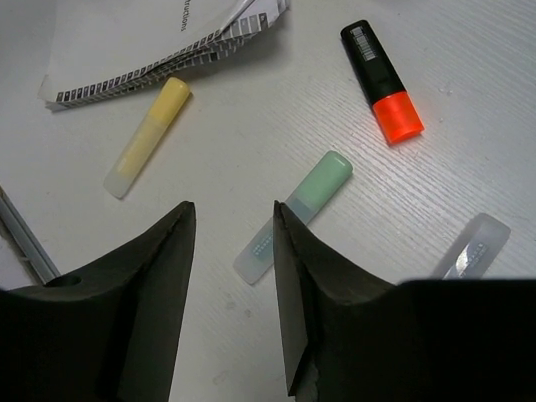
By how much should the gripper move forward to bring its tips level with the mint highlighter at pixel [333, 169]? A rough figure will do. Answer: Measured along the approach axis, the fingertips are short of the mint highlighter at pixel [333, 169] by 10 cm.
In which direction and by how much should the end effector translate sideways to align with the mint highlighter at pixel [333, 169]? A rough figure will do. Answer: Measured left/right from the fingertips, the mint highlighter at pixel [333, 169] sits 7 cm right.
